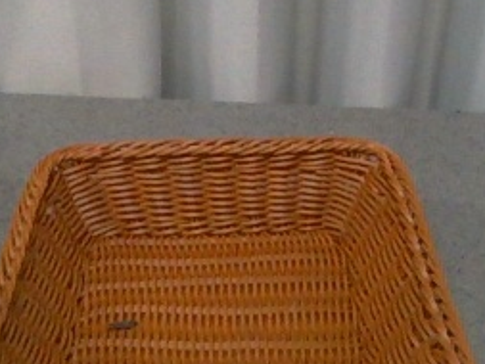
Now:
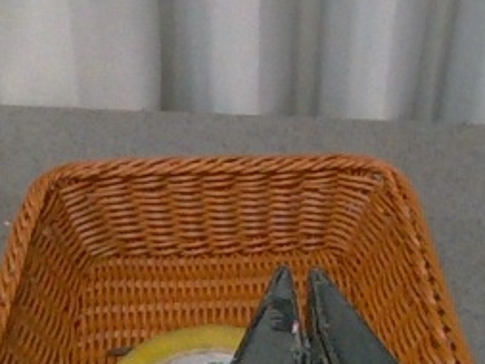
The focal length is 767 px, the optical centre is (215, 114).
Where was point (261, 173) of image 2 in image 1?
[259, 155]
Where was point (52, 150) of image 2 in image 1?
[55, 136]
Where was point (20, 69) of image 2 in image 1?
[23, 58]
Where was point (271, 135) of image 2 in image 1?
[269, 122]
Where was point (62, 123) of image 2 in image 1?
[64, 110]
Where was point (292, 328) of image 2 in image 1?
on the gripper
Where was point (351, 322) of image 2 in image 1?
on the gripper
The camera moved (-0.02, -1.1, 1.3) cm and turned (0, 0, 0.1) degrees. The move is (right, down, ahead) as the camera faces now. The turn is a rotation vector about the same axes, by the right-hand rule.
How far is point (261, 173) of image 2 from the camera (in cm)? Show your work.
In image 1: (259, 155)
Lens distortion: small
Without the rotation = (259, 155) rotated by (0, 0, -0.1) degrees = (259, 155)
Parallax in y = 155 - 173 = -18 px
Pixels from centre = 155 - 114 = 41 px
Depth = (focal length × move down - pixels from centre × move ahead) / parallax = (767 × (-1.1) - 41 × 1.3) / (-18) = (-843.7 - 53.3) / (-18) = -897 / (-18) = 49.8 cm
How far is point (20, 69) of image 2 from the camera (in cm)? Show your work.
In image 1: (23, 58)
Lens distortion: small
Without the rotation = (23, 58) rotated by (0, 0, -0.1) degrees = (23, 58)
Parallax in y = 58 - 69 = -11 px
Pixels from centre = 58 - 114 = -56 px
Depth = (focal length × move down - pixels from centre × move ahead) / parallax = (767 × (-1.1) - (-56) × 1.3) / (-11) = (-843.7 - (-72.8)) / (-11) = -770.9 / (-11) = 70.1 cm
